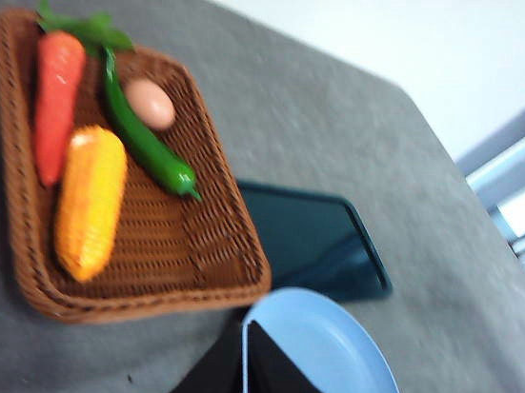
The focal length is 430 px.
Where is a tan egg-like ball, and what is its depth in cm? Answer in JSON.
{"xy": [151, 103], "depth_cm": 43.6}
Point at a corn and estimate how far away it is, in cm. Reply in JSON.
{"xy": [90, 202], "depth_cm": 31.4}
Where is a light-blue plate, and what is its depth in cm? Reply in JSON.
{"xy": [342, 361], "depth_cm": 45.4}
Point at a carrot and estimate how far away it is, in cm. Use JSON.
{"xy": [56, 95], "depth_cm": 36.0}
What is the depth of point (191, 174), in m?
0.409
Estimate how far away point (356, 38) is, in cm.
96.5
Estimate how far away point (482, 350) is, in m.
0.644
